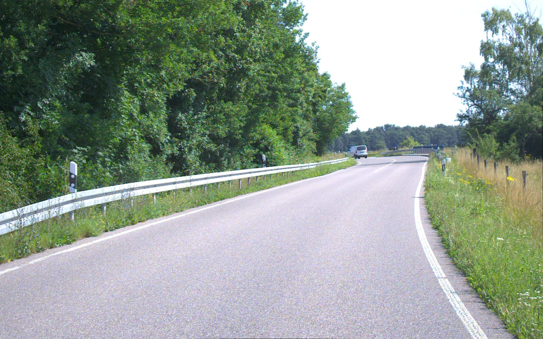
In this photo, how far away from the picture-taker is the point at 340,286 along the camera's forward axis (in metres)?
10.7

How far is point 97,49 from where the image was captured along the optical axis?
82.5ft

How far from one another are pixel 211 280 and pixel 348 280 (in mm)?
1585

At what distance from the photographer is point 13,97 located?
21844mm

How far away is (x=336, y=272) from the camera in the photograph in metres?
11.9

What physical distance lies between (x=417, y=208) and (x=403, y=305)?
14.5 m

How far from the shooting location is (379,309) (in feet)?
30.5

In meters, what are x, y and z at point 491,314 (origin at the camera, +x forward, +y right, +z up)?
(9.02, 2.07, -1.37)

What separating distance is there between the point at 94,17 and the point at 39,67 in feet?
11.2

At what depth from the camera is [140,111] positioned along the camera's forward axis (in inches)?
1112

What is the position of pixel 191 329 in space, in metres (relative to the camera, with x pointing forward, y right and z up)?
(8.10, -0.65, -1.36)

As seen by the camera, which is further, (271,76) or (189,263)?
(271,76)

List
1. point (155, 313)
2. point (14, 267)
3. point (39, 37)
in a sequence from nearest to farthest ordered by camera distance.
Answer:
point (155, 313) < point (14, 267) < point (39, 37)

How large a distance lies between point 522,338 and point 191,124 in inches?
1051

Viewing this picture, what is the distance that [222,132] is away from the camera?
41506 mm

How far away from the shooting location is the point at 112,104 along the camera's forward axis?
26.6 metres

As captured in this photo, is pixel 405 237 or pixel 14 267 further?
pixel 405 237

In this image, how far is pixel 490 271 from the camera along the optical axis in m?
10.6

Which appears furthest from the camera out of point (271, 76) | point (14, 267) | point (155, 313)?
point (271, 76)

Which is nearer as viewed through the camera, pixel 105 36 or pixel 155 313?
pixel 155 313

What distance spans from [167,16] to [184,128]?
11939mm

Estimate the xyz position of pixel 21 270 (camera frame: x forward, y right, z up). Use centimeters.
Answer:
(1200, -307, -128)

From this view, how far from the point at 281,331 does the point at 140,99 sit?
20.7 metres
